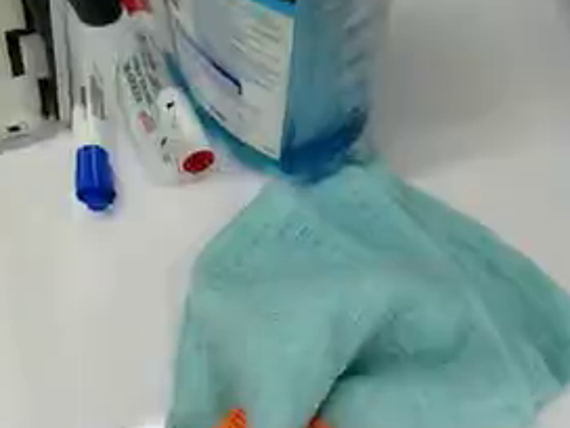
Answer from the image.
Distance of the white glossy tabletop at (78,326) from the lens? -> ~21.9 centimeters
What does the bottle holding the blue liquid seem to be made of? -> Clear plastic
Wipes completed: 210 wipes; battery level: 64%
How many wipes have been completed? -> 210 wipes have been completed.
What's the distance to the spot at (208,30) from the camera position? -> ~20.5 centimeters
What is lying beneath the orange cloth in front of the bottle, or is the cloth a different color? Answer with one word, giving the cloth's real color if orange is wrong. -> Teal
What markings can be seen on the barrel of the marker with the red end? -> It has dark printed lettering along its pale barrel.
